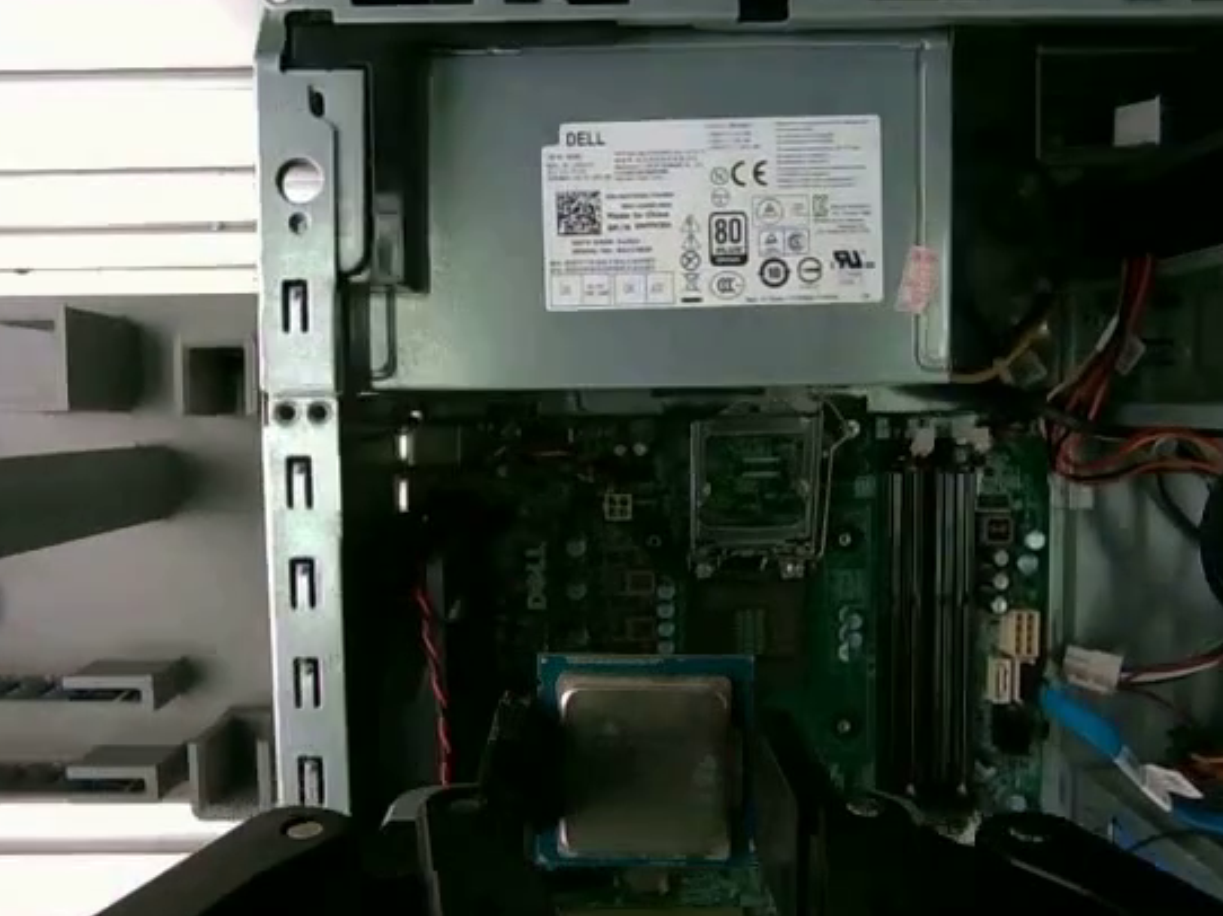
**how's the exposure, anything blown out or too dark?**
The white background at left is blown out while parts of the case interior are very dark.

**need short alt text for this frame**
A black gripper holds a processor over the motherboard of an open desktop computer.

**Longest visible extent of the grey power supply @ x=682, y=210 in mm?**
It's 119 mm long.

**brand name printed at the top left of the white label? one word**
Dell

